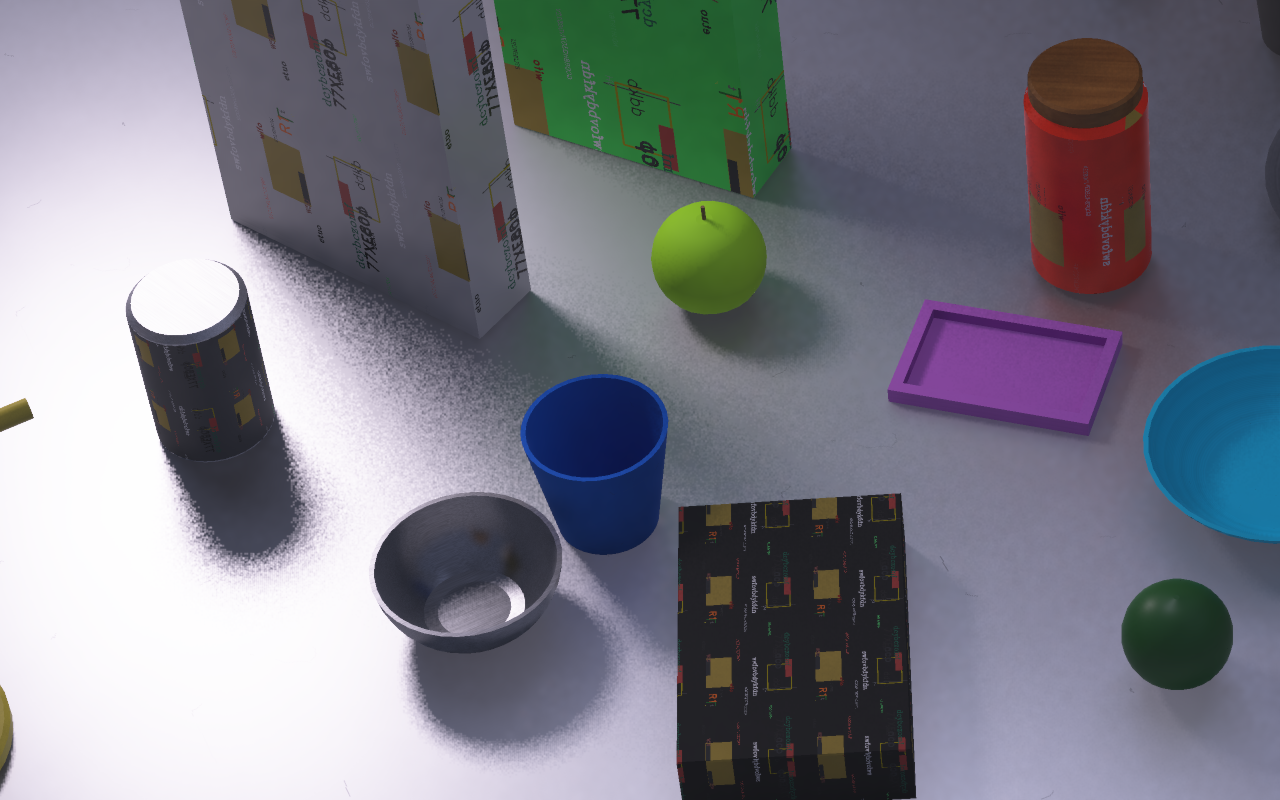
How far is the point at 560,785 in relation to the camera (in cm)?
238.9

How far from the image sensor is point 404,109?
2.534 metres

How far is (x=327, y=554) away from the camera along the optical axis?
2.533 metres

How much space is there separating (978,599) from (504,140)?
412mm

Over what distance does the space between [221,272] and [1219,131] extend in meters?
0.651

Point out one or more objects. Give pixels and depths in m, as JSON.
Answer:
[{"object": "tray", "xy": [1006, 367], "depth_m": 2.580}, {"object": "box", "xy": [794, 651], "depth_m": 2.385}]

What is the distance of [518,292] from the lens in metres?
2.663

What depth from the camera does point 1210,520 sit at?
2.457 m

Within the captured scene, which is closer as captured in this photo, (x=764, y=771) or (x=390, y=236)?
(x=764, y=771)

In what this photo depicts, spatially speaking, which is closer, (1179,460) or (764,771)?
(764,771)

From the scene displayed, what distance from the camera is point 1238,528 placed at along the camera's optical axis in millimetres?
2459

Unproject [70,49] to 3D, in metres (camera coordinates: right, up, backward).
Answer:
(-0.389, 0.239, -2.889)

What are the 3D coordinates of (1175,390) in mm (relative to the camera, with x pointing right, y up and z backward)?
(318, 6, -2514)

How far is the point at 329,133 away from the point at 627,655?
1.291 ft

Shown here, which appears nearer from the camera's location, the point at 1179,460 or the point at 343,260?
the point at 1179,460

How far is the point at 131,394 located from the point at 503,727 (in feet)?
1.244

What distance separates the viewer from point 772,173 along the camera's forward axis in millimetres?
2728

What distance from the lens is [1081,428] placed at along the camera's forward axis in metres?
2.534
